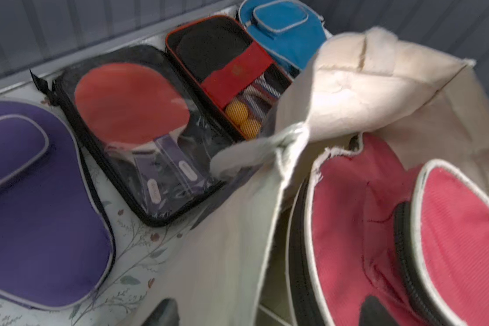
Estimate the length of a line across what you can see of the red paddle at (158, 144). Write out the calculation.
True span ≈ 24.2 cm
Endpoints: (101, 66), (194, 193)
Span in the image = √((194 - 101)² + (193 - 66)²) = 157 px
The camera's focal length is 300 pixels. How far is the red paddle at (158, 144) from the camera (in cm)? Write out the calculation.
Distance = focal length · true span / span in the image = 300 · 24.2 / 157 = 46.2 cm
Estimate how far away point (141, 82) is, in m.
0.469
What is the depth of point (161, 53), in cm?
51.0
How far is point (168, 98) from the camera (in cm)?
47.4
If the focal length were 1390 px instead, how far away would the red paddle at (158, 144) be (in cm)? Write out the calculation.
Distance = focal length · true span / span in the image = 1390 · 24.2 / 157 = 214.3 cm
